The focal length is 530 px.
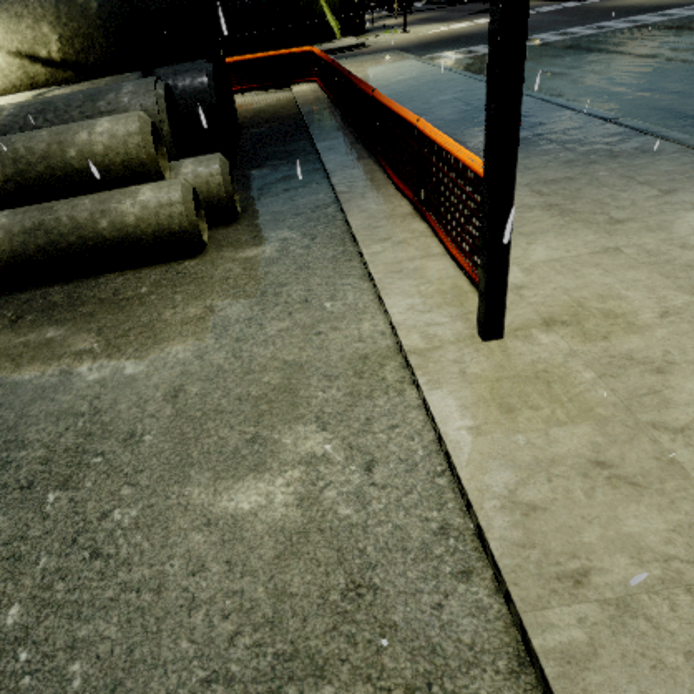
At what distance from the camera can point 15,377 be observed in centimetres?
534

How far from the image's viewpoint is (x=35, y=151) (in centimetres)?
728

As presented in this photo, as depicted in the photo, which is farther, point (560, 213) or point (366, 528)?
point (560, 213)

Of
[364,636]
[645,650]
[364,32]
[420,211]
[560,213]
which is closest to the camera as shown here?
[645,650]

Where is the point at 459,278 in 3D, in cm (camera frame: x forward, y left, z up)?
(570, -114, 67)

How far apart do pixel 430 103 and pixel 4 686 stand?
574 inches

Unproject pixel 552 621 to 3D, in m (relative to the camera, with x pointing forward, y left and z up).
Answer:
(2.42, -0.97, -1.31)

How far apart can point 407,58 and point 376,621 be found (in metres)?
24.6

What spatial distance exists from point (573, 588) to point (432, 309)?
306 centimetres

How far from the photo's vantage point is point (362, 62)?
82.0 feet

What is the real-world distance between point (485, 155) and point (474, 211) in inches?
54.9

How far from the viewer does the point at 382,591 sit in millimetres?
2794

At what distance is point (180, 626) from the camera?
2.72 metres

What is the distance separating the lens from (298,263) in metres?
7.00

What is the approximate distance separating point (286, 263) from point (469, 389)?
12.2 ft

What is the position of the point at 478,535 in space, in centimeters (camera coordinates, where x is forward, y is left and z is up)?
(303, -77, -111)

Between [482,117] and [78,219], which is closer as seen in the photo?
[78,219]

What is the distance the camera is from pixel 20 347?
592 centimetres

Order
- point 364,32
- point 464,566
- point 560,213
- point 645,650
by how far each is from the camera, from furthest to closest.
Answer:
point 364,32 → point 560,213 → point 464,566 → point 645,650

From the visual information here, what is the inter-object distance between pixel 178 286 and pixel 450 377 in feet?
13.5

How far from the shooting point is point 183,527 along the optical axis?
3.35 m

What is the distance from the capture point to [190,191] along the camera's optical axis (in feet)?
24.6

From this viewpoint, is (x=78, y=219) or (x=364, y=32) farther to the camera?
(x=364, y=32)
